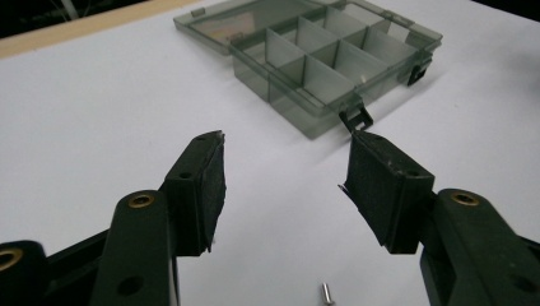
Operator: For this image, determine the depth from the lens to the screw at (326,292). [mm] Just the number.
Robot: 172
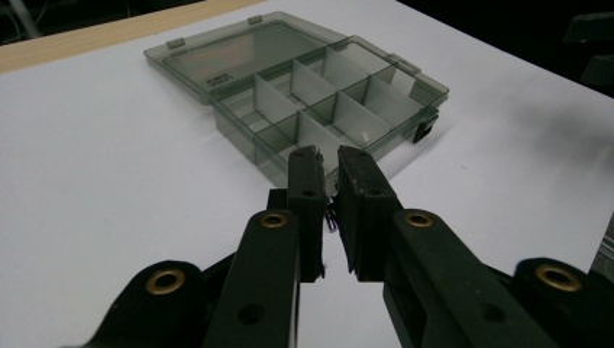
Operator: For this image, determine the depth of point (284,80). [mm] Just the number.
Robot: 337
